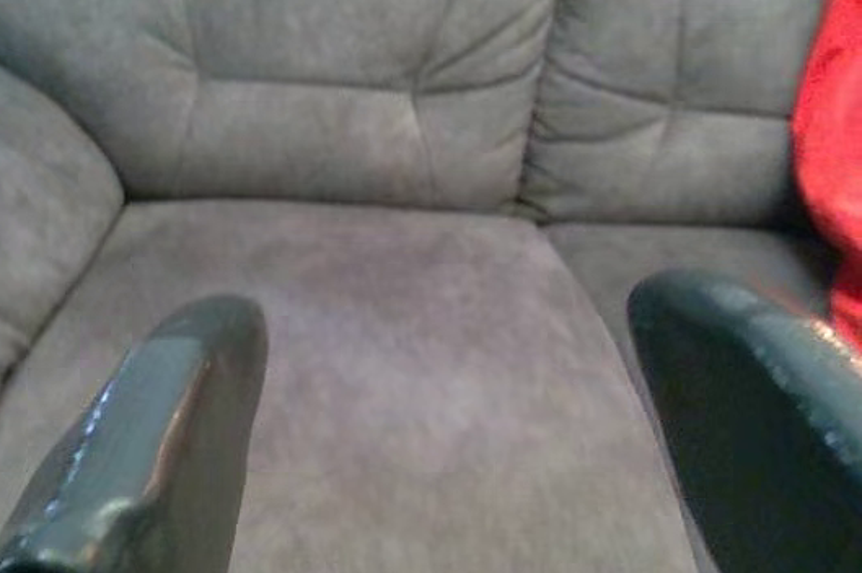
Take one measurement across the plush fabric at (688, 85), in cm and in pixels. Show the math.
Physical size: about 27.0 cm
Endpoints: (542, 83), (794, 88)
Apparent size = sqrt((794 - 542)^2 + (88 - 83)^2) = 252 px
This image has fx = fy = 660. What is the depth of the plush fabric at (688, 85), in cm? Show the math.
Depth = focal length * physical size / apparent size = 660 * 27.0 / 252 = 70.7 cm
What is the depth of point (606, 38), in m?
0.696
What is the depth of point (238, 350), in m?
0.081
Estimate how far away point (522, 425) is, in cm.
45.6
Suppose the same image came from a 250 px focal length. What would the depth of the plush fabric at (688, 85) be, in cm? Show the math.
Depth = focal length * physical size / apparent size = 250 * 27.0 / 252 = 26.8 cm
